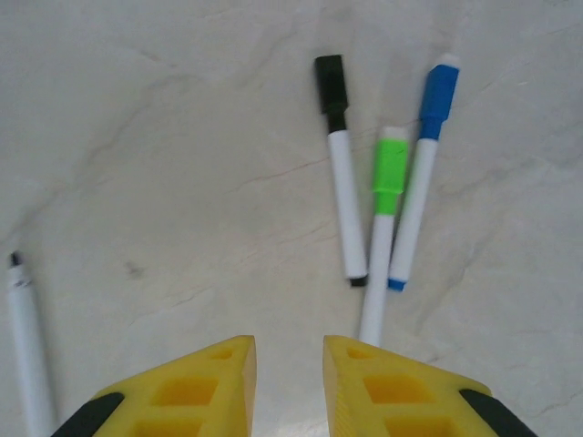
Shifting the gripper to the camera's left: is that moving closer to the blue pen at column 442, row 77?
No
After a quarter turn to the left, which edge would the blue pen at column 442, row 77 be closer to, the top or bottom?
Top
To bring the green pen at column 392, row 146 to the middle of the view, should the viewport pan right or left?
Right
